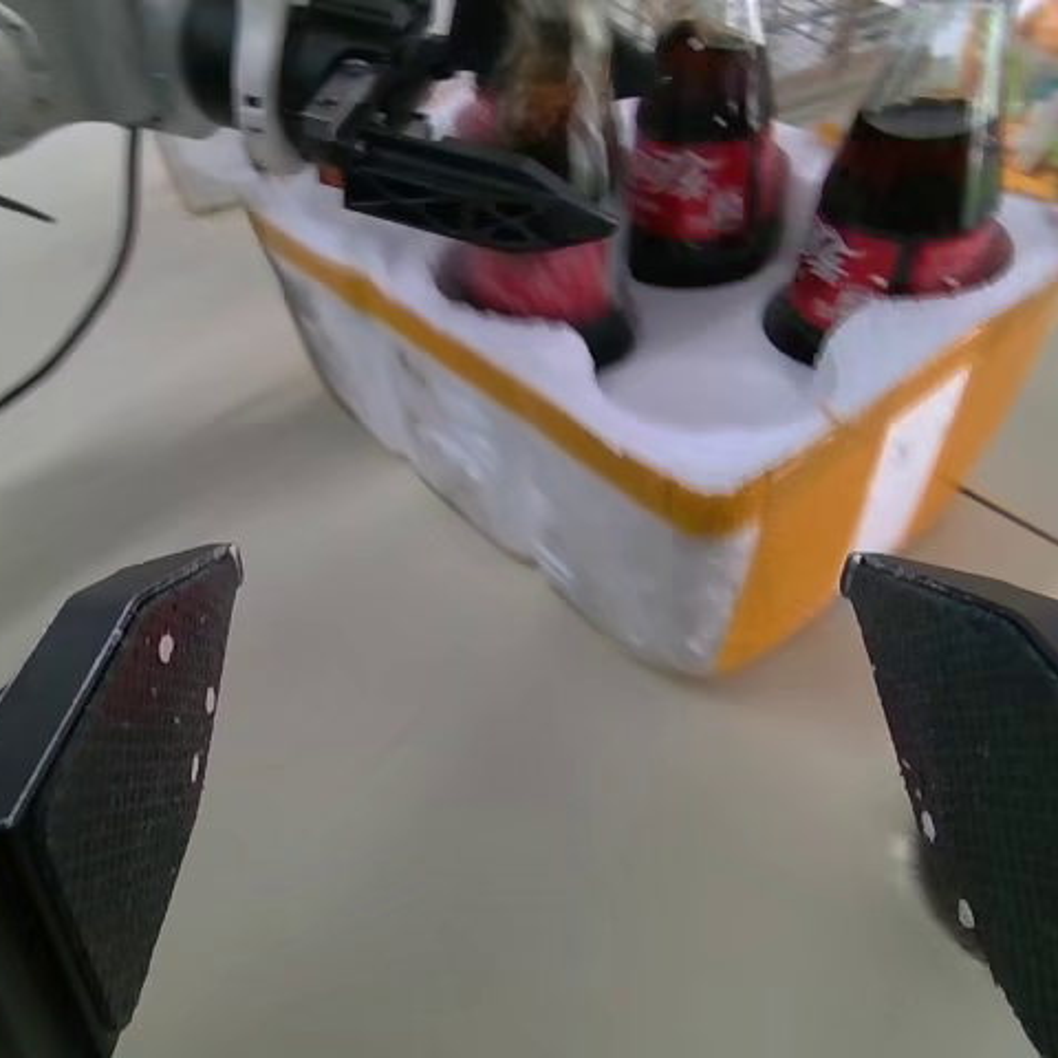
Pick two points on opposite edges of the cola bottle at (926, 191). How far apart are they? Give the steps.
True size ≈ 4.8 cm
Edge pixels: (838, 152), (996, 223)
Apparent size = sqrt((996 - 838)^2 + (223 - 152)^2) = 173 px
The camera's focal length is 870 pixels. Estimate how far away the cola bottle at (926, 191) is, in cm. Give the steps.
Distance = focal length * true size / apparent size = 870 * 4.8 / 173 = 24.1 cm
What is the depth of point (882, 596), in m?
0.096
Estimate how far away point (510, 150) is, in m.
0.250
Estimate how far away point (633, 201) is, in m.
0.304
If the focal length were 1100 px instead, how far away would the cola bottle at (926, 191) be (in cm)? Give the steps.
Distance = focal length * true size / apparent size = 1100 * 4.8 / 173 = 30.5 cm
